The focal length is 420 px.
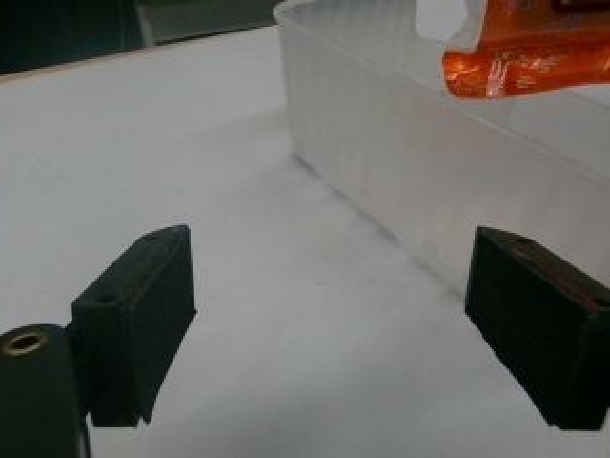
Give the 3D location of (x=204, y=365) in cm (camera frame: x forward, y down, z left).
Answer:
(17.8, 5.9, 4.4)

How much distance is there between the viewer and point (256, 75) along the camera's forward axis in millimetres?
388

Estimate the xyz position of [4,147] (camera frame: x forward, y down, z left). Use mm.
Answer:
(295, -60, 221)

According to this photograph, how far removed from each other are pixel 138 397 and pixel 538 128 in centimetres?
28.5

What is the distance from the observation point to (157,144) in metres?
0.300

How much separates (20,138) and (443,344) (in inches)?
12.78

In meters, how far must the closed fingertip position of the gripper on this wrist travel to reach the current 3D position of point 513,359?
0.050

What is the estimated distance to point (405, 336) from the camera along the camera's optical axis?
190 mm

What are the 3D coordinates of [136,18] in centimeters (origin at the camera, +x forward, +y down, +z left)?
(152.7, -79.2, 63.5)

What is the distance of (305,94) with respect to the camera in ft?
0.789

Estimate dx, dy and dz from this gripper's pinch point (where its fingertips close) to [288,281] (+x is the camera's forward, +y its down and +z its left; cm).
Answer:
(9.9, 1.9, 1.4)

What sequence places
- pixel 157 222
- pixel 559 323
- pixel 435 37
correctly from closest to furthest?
pixel 559 323 → pixel 157 222 → pixel 435 37

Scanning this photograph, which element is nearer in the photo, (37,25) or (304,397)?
(304,397)

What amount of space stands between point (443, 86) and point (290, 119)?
12.2 centimetres

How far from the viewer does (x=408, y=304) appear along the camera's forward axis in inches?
8.02

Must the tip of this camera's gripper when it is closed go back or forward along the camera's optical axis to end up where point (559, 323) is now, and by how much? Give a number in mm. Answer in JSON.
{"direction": "back", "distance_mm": 41}

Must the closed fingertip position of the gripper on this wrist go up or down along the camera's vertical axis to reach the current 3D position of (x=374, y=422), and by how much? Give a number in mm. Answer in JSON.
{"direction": "down", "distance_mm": 68}

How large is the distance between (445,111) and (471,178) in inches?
1.11

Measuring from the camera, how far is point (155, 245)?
0.274ft

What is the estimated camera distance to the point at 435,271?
0.218 meters

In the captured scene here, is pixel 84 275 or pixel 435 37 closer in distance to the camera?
pixel 84 275

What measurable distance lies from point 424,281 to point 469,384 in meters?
0.055

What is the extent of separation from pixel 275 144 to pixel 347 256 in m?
0.118

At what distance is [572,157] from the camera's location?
25.9 cm

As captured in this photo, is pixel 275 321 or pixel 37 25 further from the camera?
pixel 37 25

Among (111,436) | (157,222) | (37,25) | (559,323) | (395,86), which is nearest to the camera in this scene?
(559,323)

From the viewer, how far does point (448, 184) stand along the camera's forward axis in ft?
0.582
